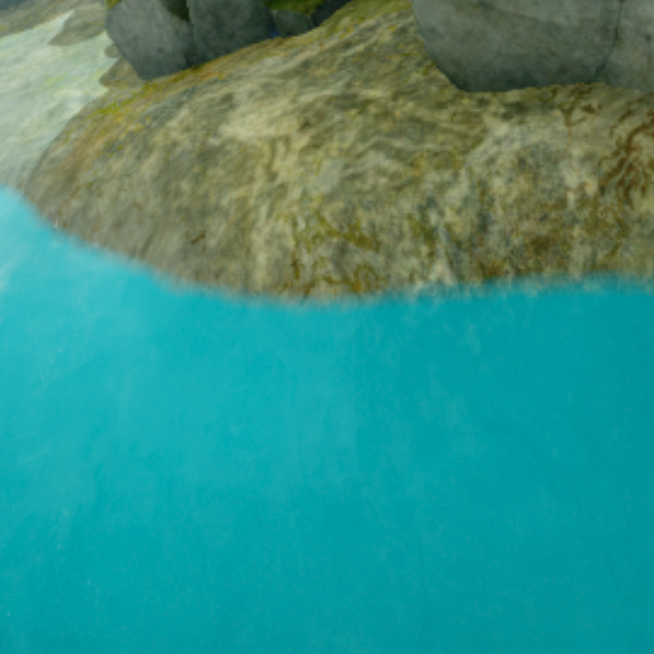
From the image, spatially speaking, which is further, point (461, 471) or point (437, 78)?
point (437, 78)

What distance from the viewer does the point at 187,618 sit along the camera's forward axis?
8.82 metres

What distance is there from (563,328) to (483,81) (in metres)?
2.86

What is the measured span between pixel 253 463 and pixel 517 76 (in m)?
4.97

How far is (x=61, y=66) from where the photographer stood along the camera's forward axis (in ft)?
57.2

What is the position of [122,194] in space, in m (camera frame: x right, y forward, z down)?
(-2.72, 10.72, -1.86)

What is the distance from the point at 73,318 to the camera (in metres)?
10.7

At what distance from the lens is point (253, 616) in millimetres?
8473

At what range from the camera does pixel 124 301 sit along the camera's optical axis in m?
10.1

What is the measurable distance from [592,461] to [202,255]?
4843 mm

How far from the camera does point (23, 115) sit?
50.5 feet

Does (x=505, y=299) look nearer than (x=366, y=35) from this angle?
Yes

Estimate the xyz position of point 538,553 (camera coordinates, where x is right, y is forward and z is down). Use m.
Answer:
(2.00, 7.48, 2.03)

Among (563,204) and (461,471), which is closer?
(563,204)

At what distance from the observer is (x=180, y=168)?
10.0m

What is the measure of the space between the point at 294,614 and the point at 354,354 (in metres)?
2.54

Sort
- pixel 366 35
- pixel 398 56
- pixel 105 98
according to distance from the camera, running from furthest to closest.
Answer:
pixel 105 98 → pixel 366 35 → pixel 398 56

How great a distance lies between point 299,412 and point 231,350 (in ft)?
3.62

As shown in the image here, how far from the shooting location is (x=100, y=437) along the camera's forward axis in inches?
391

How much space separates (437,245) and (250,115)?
363 cm

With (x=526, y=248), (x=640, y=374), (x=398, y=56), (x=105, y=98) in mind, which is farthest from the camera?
(x=105, y=98)

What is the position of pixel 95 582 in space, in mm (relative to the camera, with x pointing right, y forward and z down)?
(-2418, 9386, 2628)

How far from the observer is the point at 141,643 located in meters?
9.02
